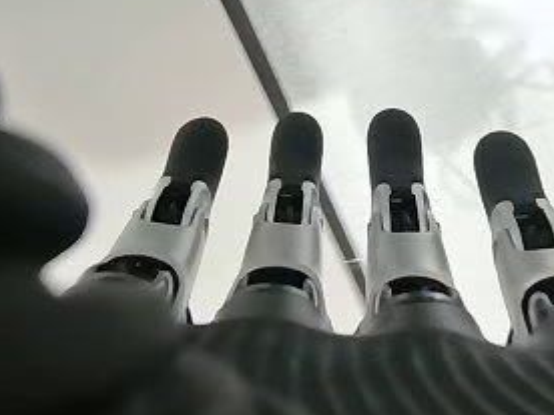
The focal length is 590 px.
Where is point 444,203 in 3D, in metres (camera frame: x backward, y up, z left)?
(-0.609, 0.005, -0.172)

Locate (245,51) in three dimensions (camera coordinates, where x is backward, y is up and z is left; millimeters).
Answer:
(-512, 138, 28)

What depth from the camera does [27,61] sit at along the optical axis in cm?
29.5

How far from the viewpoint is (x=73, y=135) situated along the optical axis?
1.019ft

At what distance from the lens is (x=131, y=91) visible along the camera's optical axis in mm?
359

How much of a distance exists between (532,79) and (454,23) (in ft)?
0.289

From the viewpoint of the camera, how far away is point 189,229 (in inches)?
4.66

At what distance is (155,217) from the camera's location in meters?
0.119

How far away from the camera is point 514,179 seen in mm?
119

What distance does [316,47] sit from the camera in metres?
0.569

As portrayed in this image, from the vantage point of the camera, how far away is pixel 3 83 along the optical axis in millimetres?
279

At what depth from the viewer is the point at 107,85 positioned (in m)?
0.341

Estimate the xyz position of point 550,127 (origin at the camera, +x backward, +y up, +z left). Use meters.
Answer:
(-0.543, 0.075, -0.255)
